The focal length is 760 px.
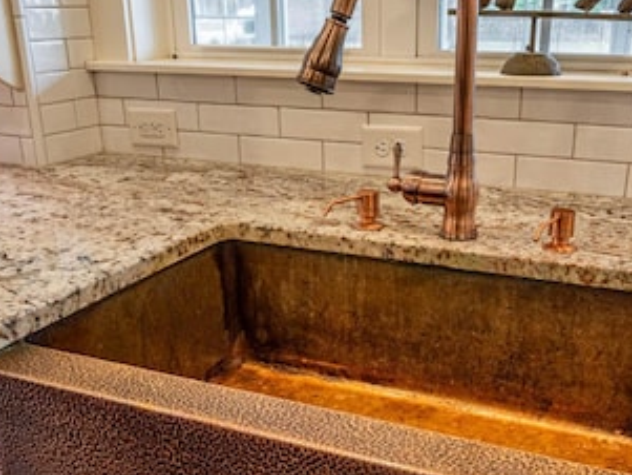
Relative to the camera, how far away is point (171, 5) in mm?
1701

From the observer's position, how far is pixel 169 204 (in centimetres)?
131

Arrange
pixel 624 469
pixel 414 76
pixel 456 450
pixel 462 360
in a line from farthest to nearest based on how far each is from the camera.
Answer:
pixel 414 76 → pixel 462 360 → pixel 624 469 → pixel 456 450

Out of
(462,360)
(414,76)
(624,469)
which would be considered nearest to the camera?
(624,469)

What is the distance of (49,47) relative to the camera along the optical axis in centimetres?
160

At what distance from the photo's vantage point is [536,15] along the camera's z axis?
1.26 m

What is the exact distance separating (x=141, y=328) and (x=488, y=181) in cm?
66

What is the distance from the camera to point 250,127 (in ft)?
5.15

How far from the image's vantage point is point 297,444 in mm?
641

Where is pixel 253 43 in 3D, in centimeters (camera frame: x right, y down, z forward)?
(-13, -40, 165)

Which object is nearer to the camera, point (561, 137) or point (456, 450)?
point (456, 450)

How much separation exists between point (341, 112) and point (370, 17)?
0.63 feet

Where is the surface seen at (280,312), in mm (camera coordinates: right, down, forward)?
(-57, 123, 1242)

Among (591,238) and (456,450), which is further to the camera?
(591,238)

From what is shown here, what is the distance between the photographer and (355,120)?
146cm

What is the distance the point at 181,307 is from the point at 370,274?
0.29m

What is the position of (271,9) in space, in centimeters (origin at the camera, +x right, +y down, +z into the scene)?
(-9, -46, 161)

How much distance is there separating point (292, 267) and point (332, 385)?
0.20m

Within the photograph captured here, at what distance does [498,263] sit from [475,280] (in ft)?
0.17

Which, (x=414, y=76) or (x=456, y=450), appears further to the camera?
(x=414, y=76)

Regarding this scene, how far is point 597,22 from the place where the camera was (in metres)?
1.32

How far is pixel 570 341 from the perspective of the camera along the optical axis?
40.6 inches

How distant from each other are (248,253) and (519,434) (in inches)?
19.9
